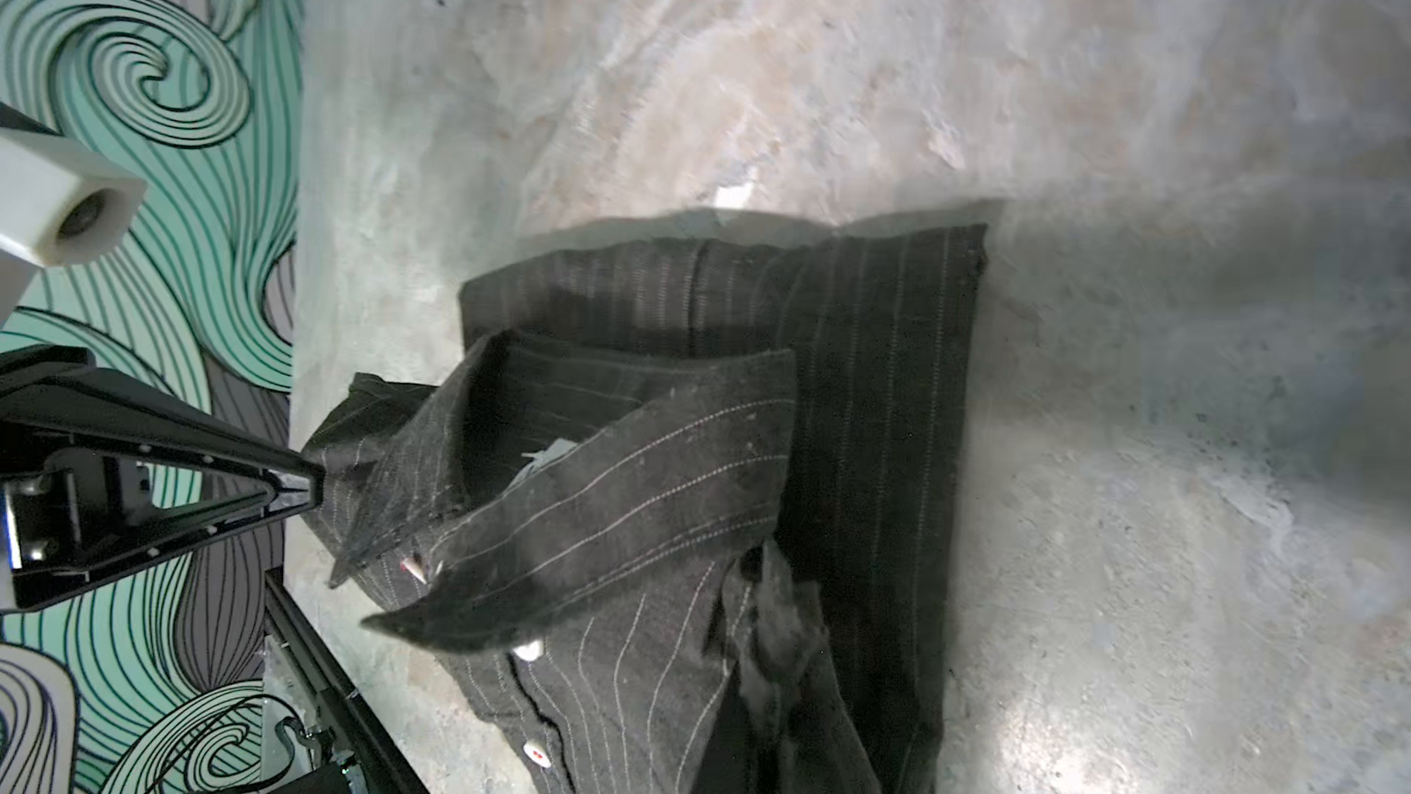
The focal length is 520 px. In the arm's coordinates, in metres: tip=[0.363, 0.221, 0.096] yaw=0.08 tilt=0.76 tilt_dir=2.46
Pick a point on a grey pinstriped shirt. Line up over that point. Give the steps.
Grey pinstriped shirt: pixel (715, 560)
Spot straight below the gripper: (900, 574)
Error right in the picture ~ -0.021 m
Error up in the picture ~ 0.015 m
Picture right, in the arm's axes = (cos(yaw), sin(yaw)) = (cos(0.08), sin(0.08)) = (0.997, 0.080)
Picture up, in the arm's axes = (-sin(yaw), cos(yaw)) = (-0.080, 0.997)
Move = error right * picture right + error up * picture up = -0.021 * (0.997, 0.080) + 0.015 * (-0.080, 0.997) = (-0.022, 0.013) m
Target = tip + move = (0.363, 0.221) + (-0.022, 0.013) = (0.341, 0.234) m
Length of the move = sqrt((-0.022)**2 + 0.013**2) = 0.026 m
Lined up already (within 0.02 m)? 0.026 >= 0.02, so no
